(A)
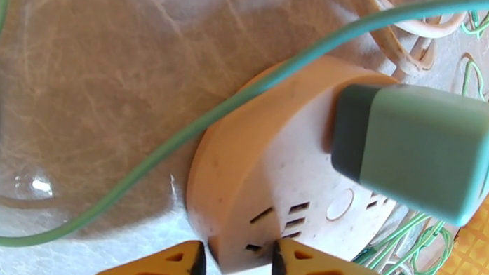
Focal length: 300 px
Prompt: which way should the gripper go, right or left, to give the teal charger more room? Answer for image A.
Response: left

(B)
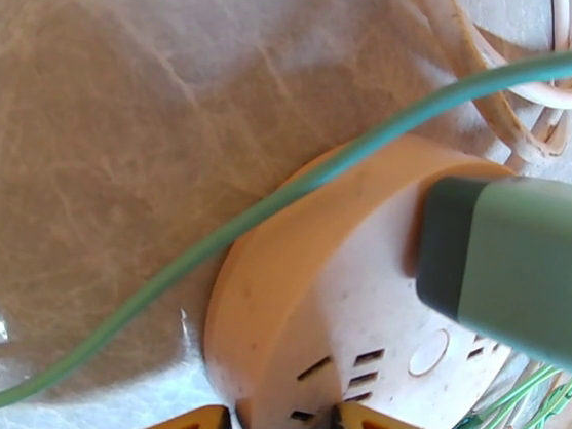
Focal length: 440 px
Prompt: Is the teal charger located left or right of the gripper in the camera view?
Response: right

